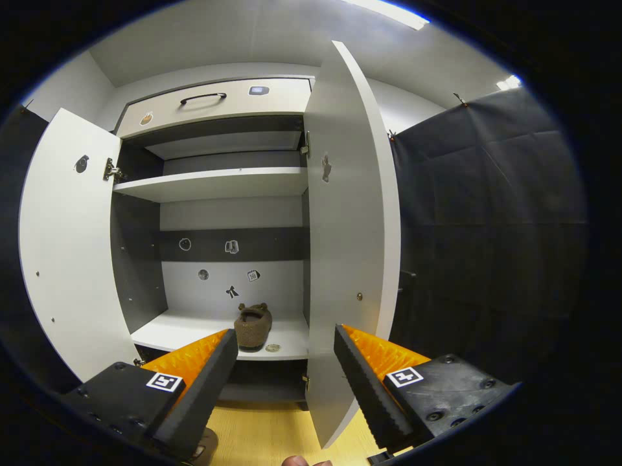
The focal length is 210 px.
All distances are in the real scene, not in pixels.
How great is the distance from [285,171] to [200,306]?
1.937ft

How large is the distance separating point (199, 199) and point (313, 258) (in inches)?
19.44

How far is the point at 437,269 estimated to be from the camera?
2.933 ft

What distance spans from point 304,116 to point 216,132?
229 millimetres

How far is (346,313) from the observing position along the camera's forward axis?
0.21 meters

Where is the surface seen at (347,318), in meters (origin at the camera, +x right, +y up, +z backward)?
(0.042, -0.103, -0.205)

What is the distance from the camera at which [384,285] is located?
14.4cm

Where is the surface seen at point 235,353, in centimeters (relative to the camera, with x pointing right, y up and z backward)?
(-5.0, -9.7, -11.7)

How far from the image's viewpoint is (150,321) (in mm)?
450

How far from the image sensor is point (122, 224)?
37.1 centimetres

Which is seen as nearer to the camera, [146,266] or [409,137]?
[146,266]

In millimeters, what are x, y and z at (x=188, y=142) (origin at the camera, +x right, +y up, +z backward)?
(-344, 307, -479)

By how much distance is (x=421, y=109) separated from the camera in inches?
53.56

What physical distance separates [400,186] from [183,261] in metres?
1.24

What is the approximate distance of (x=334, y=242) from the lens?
259 mm

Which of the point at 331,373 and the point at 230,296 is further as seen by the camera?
the point at 230,296

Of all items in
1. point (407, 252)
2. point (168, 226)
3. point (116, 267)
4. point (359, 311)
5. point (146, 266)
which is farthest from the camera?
point (407, 252)

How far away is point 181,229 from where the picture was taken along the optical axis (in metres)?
0.61

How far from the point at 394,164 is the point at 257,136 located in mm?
1026

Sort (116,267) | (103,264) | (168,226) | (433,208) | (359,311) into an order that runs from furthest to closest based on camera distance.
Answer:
(433,208)
(168,226)
(116,267)
(103,264)
(359,311)

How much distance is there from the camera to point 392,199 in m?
0.14

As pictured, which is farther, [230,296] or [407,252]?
[407,252]

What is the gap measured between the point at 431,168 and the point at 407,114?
0.85 meters
